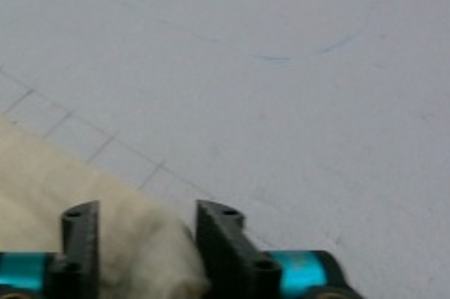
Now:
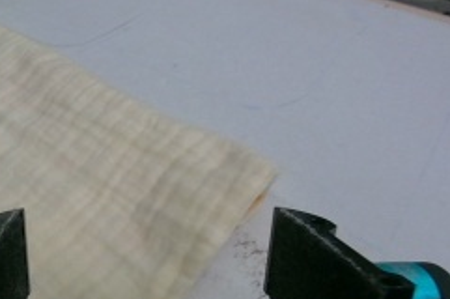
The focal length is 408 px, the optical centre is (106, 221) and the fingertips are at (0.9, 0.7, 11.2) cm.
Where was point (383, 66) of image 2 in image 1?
out of view
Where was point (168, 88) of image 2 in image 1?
[146, 39]
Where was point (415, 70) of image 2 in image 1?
out of view
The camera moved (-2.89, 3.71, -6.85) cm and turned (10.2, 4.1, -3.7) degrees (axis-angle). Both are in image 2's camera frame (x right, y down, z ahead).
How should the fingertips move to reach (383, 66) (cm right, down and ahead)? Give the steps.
Match in image 1: out of view, so can't triangulate
Depth ≈ 25.9 cm
Right of the camera ≈ 17.9 cm
Down from the camera ≈ -10.0 cm
Offset = (right, down, depth) - fingertips = (17.9, -10.0, 25.9) - (0.9, 0.7, 11.2) = (17.0, -10.7, 14.7) cm
If I closed now, would that point be between the fingertips? no
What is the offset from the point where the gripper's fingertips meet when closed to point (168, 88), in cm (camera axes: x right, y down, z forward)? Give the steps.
Match in image 1: (146, 39)
Lens distortion: small
With the camera's turn undone = (146, 39) rotated by (-10.2, -4.1, 3.7) degrees = (124, 123)
Disparity in x = 124 - 168 = -44 px
Pixels from centre = 124 - 106 = 18 px
Depth = (focal length × move right - pixels from centre × move ahead) / disparity = (408 × (-2.89) - 18 × (-6.85)) / (-44) = (-1179.12 - (-123.3)) / (-44) = -1055.82 / (-44) = 24.0 cm
Right of the camera = (x - centre x) × depth / focal length = (168 - 106) × 24.0 / 408 = 3.6 cm
Down from the camera = (y - centre y) × depth / focal length = (88 - 221) × 24.0 / 408 = -7.8 cm
Offset = (right, down, depth) - fingertips = (3.6, -7.8, 24.0) - (0.9, 0.7, 11.2) = (2.7, -8.5, 12.8) cm
If I closed now, would that point be between the fingertips? no
